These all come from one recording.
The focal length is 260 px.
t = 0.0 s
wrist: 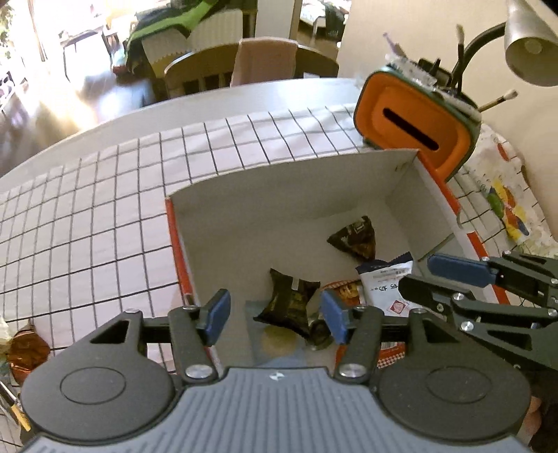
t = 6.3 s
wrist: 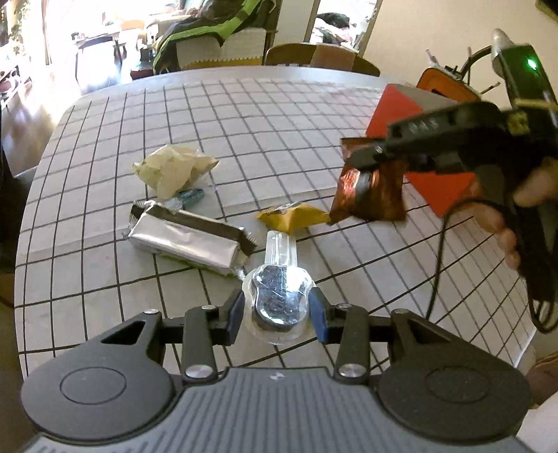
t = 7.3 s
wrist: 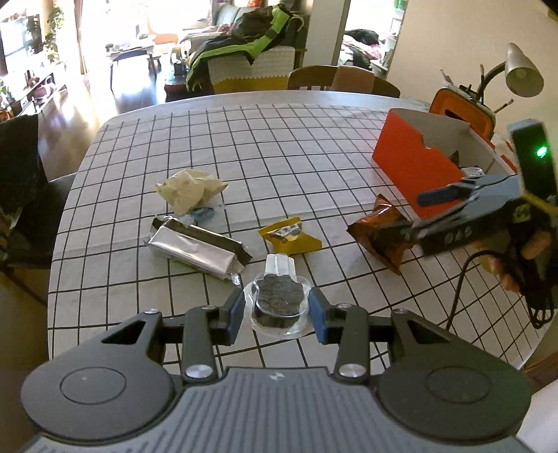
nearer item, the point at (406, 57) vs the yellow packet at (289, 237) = The yellow packet at (289, 237)
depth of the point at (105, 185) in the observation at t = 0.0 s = 32.5 centimetres
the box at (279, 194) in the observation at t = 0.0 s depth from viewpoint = 25.8 centimetres
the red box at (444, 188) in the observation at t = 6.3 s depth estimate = 31.4 centimetres
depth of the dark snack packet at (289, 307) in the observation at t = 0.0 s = 23.3 centimetres
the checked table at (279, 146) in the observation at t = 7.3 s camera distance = 44.8 centimetres
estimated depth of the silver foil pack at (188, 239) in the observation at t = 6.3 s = 21.7 centimetres
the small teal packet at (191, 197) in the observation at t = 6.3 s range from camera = 25.6 centimetres
